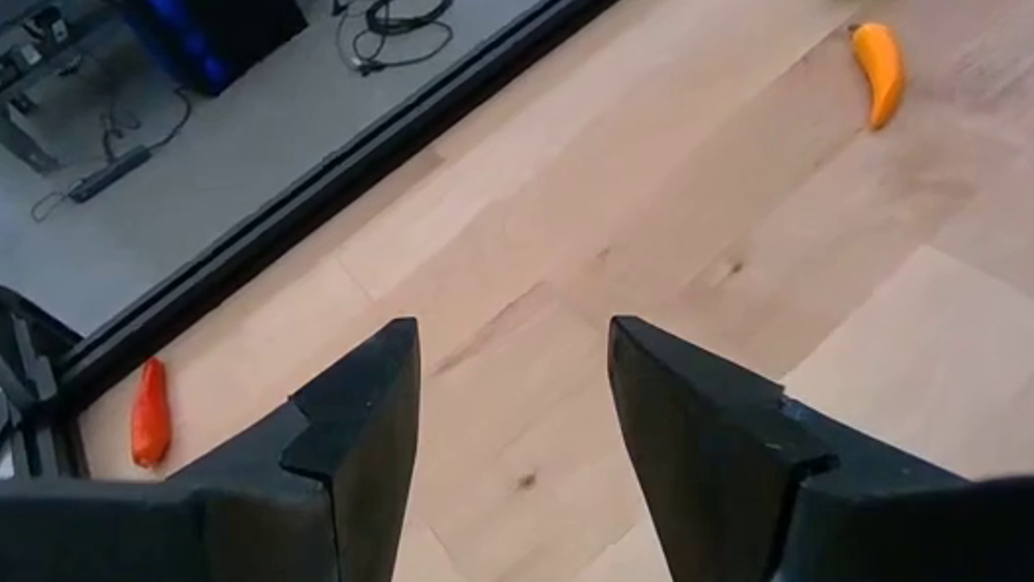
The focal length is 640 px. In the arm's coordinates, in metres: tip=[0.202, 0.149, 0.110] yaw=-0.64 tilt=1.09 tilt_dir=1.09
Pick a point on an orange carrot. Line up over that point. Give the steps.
Orange carrot: at (154, 421)
Going straight down, the gripper lands at: (599, 554)
Offset right in the picture ~ -0.185 m
Offset up in the picture ~ 0.068 m
Picture right, in the arm's axes = (cos(yaw), sin(yaw)) = (cos(-0.64), sin(-0.64)) = (0.802, -0.597)
Picture up, in the arm's axes = (-sin(yaw), cos(yaw)) = (0.597, 0.802)
Move = offset right * picture right + offset up * picture up = -0.185 * (0.802, -0.597) + 0.068 * (0.597, 0.802) = (-0.108, 0.165) m
Target = tip + move = (0.202, 0.149) + (-0.108, 0.165) = (0.094, 0.314) m
Distance to move = sqrt((-0.108)**2 + 0.165**2) = 0.197 m
Lined up already (within 0.02 m)? 0.197 >= 0.02, so no
